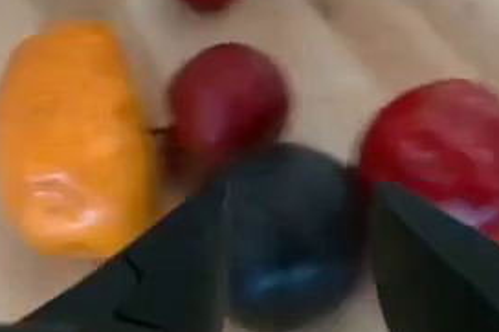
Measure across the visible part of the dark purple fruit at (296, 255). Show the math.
Actual size ≈ 5.1 cm
Edges: (281, 144), (306, 322)
Apparent size = √((306 - 281)² + (322 - 144)²) = 180 px
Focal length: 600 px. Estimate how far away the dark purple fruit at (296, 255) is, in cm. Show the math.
Depth = focal length × actual size / apparent size = 600 × 5.1 / 180 = 17.0 cm
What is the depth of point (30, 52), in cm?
21.3
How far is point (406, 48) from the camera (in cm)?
28.7
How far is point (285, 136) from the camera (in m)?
0.248
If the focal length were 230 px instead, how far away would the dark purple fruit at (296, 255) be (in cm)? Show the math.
Depth = focal length × actual size / apparent size = 230 × 5.1 / 180 = 6.5 cm
